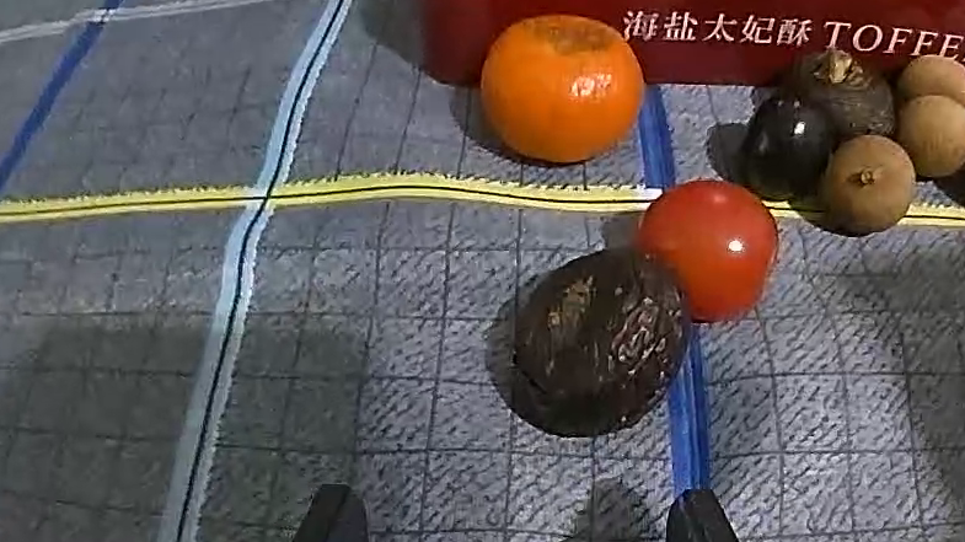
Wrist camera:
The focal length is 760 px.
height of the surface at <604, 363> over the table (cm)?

2.1 centimetres

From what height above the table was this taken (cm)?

13.8 centimetres

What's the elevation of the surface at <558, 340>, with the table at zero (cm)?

2.0 centimetres

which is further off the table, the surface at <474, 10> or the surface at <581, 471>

The surface at <474, 10>

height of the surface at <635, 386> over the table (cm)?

1.7 centimetres

